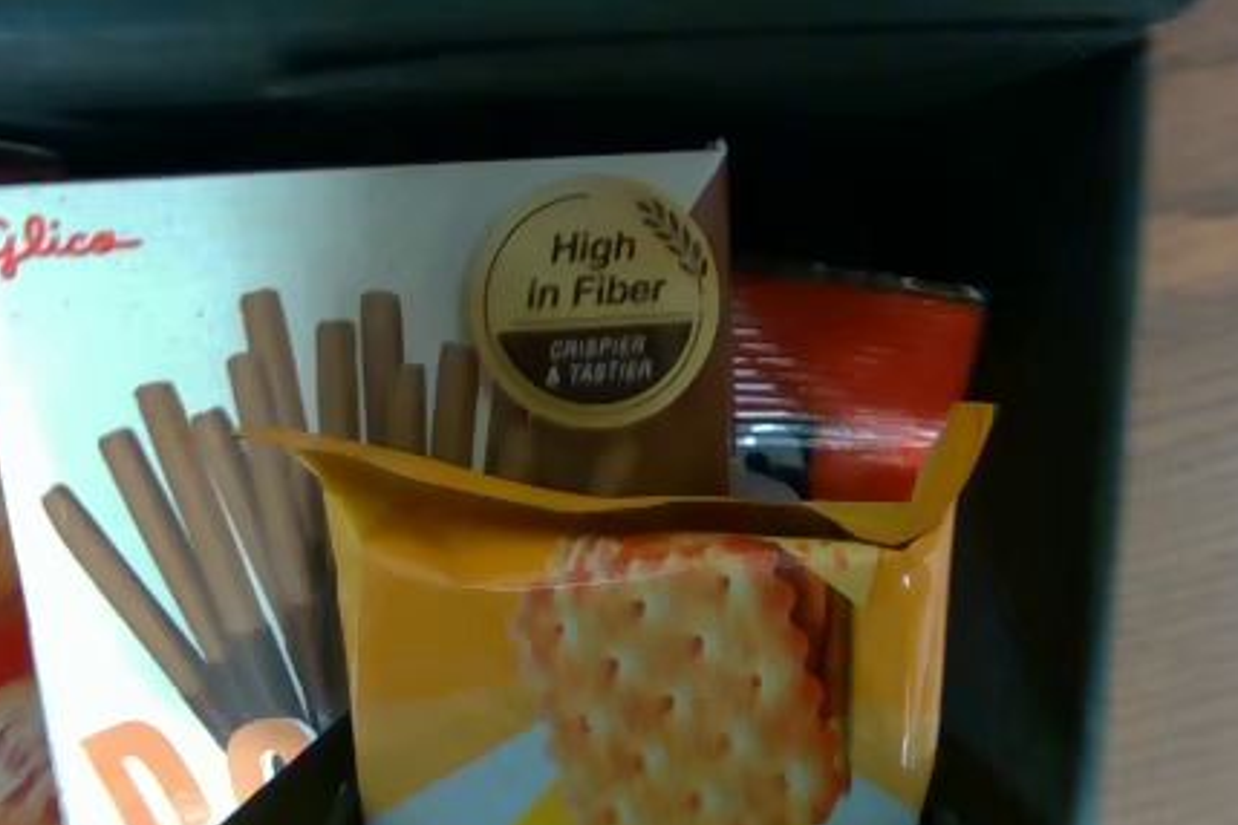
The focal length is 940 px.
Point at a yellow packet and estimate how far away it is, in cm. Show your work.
Pixel: (644, 664)
Endpoints: (354, 697), (939, 670)
Apparent size = sqrt((939 - 354)^2 + (697 - 670)^2) = 586 px
Physical size ≈ 4.7 cm
Distance = focal length * physical size / apparent size = 940 * 4.7 / 586 = 7.5 cm
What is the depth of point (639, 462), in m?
0.094
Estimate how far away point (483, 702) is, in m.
0.074
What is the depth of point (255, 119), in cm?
9.4
